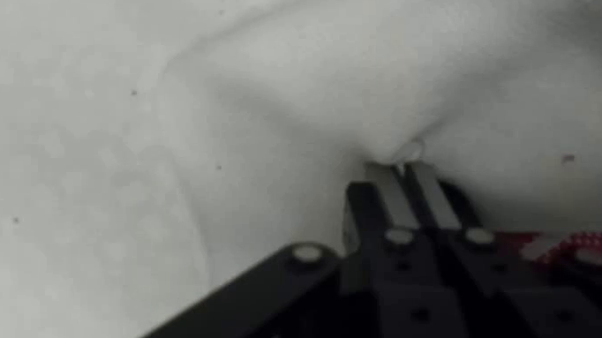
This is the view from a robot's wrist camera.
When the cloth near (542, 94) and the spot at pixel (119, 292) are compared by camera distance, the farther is the spot at pixel (119, 292).
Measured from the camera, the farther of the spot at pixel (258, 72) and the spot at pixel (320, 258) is the spot at pixel (258, 72).
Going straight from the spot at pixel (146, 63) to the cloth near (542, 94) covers 10.3 cm.
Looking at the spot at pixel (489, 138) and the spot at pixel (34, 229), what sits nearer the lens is the spot at pixel (489, 138).
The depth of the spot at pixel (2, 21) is 18.0 cm.
